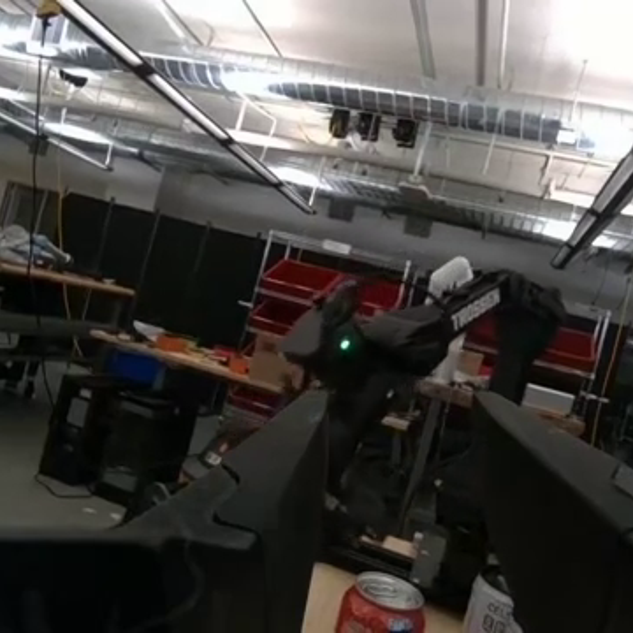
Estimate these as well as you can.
**Shift needed to aim at the white can seen at [491, 600], excluding any forward motion? Roughly is fine.**
right: 9 cm, down: 27 cm

**you're the gripper. is the red can seen at [380, 605] less than 10 cm from your fingertips?**
no

**what's the forward distance to the white can seen at [491, 600] from the fingertips along the approach axis
Roughly is fine.**
22 cm

